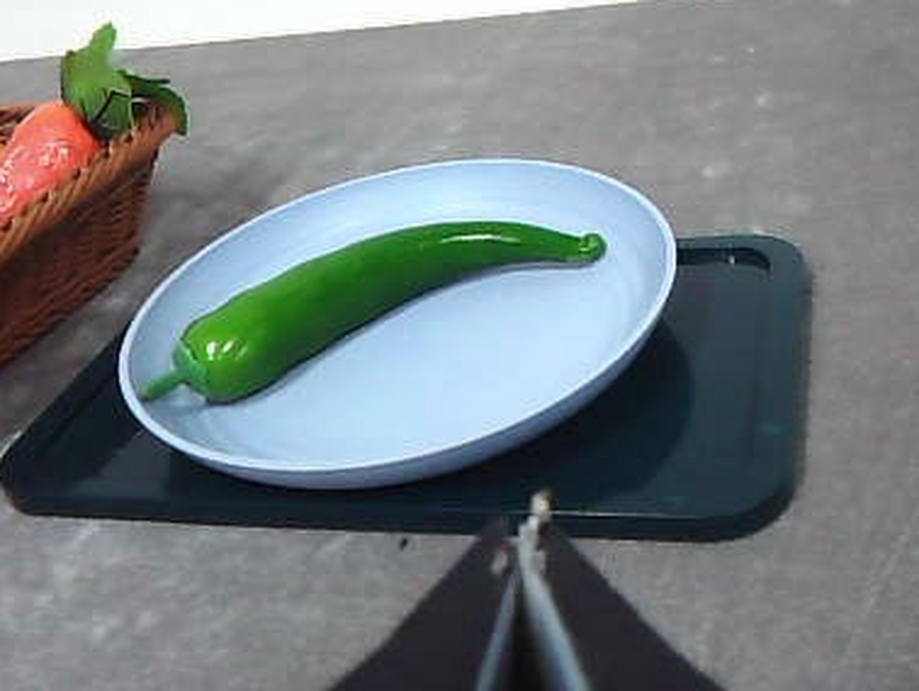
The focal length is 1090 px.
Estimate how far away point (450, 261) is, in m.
0.426
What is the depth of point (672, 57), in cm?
62.9
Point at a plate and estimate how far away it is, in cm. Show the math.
Location: (492, 358)
Opposite edges: (122, 396), (674, 258)
Apparent size = √((674 - 122)² + (396 - 258)²) = 569 px
Real size ≈ 19.1 cm
Distance = focal length × real size / apparent size = 1090 × 19.1 / 569 = 36.6 cm
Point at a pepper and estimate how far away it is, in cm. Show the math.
Location: (288, 317)
Opposite edges: (169, 370), (538, 226)
Apparent size = √((538 - 169)² + (370 - 226)²) = 396 px
Real size ≈ 14.7 cm
Distance = focal length × real size / apparent size = 1090 × 14.7 / 396 = 40.5 cm
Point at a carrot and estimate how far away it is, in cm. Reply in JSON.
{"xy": [59, 135], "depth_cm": 47.4}
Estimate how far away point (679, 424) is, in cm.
34.1
